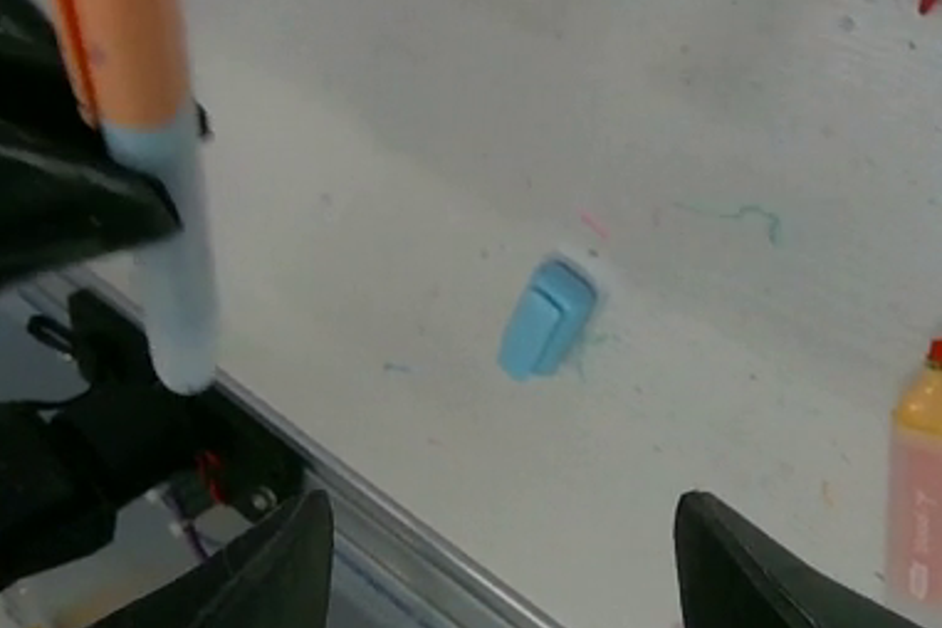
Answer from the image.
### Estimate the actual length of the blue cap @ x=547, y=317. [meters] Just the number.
0.048

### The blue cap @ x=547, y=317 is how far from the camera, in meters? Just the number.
0.336

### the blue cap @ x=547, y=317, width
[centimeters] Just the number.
2.6

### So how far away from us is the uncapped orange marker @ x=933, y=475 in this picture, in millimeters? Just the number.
271

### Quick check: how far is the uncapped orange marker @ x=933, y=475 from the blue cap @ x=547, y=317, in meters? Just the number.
0.131

